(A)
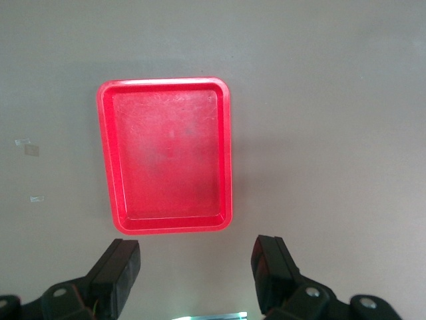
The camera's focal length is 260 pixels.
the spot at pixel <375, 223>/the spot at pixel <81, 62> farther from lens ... spot at pixel <375, 223>
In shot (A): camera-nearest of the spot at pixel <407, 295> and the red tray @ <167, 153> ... red tray @ <167, 153>
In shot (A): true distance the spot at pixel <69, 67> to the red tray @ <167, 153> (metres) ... 0.26
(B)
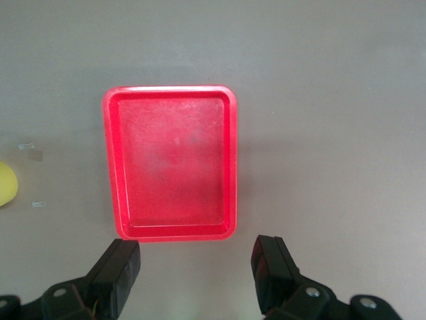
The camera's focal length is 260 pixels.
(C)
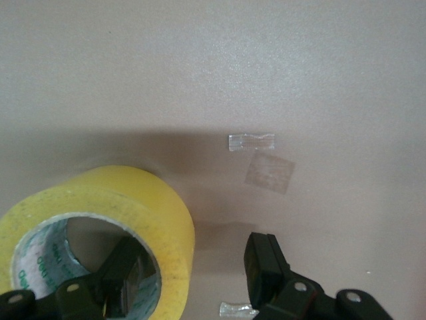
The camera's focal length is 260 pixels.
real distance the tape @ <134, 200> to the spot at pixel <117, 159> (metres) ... 0.06
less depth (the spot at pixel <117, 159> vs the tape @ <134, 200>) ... tape @ <134, 200>
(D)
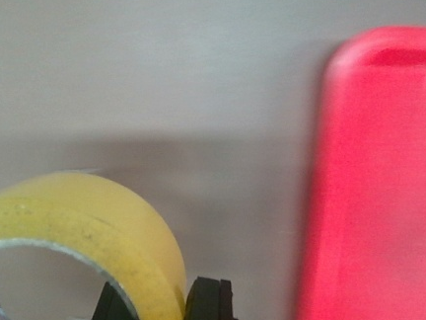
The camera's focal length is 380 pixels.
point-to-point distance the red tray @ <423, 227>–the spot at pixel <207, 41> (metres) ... 0.23
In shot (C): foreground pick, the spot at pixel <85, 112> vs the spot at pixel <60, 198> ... spot at pixel <60, 198>
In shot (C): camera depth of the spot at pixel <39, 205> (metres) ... 0.12
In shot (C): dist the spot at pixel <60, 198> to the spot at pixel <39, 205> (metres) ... 0.01
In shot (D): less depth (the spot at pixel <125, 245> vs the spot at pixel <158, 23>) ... spot at pixel <125, 245>
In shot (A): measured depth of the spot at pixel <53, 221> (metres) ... 0.59
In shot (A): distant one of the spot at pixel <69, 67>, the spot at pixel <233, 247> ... spot at pixel <233, 247>
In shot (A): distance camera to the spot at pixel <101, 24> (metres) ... 0.50
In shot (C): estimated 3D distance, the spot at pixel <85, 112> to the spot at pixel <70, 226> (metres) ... 0.08
